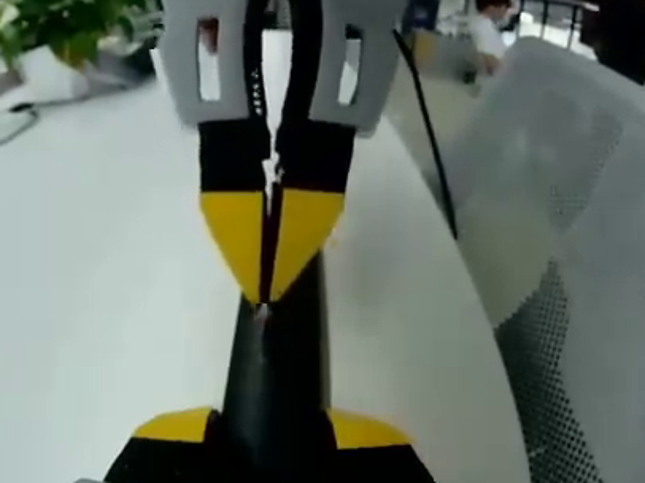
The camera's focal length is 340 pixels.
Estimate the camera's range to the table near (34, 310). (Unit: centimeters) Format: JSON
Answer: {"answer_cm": 14.9}
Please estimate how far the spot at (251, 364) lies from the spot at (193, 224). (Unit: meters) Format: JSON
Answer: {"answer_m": 0.125}
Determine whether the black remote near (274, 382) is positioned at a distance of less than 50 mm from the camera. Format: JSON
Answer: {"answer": false}
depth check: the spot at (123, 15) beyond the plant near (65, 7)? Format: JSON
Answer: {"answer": true}
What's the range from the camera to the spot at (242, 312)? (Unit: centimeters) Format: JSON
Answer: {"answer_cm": 16.0}
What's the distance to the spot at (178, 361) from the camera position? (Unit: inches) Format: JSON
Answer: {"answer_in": 5.7}
